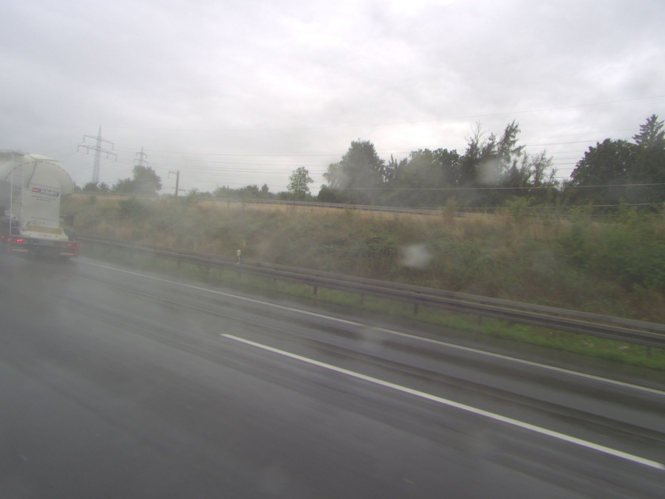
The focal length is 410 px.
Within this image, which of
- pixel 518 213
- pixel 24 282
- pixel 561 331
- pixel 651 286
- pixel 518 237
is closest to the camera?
pixel 561 331

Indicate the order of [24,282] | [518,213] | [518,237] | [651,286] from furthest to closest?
[518,213], [518,237], [24,282], [651,286]

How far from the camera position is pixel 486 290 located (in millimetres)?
14258

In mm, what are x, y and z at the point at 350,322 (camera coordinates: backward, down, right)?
(-9956, 1712, 437)

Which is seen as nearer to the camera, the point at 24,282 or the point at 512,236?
the point at 24,282

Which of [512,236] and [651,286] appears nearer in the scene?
[651,286]

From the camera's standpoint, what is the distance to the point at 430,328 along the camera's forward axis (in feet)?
38.9

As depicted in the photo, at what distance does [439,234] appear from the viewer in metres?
19.3

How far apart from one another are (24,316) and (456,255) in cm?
1609

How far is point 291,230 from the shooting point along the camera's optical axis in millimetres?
23420

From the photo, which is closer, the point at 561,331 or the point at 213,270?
the point at 561,331

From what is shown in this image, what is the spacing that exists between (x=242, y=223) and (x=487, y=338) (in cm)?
1813

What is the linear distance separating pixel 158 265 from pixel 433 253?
12424mm

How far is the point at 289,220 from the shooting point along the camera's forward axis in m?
25.6

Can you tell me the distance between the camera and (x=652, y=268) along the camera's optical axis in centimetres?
1311

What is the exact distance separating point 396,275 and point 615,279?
790 cm

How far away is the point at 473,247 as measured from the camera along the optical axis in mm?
16843

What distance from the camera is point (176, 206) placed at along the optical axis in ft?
91.6

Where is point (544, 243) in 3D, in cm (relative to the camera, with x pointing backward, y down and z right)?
(-1715, -27, 913)

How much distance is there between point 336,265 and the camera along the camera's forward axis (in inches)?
714

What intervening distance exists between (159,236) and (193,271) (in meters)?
9.74

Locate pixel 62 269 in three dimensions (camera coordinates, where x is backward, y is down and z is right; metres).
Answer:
(-15.93, 0.72, -9.99)

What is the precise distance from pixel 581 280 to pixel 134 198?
31693 mm
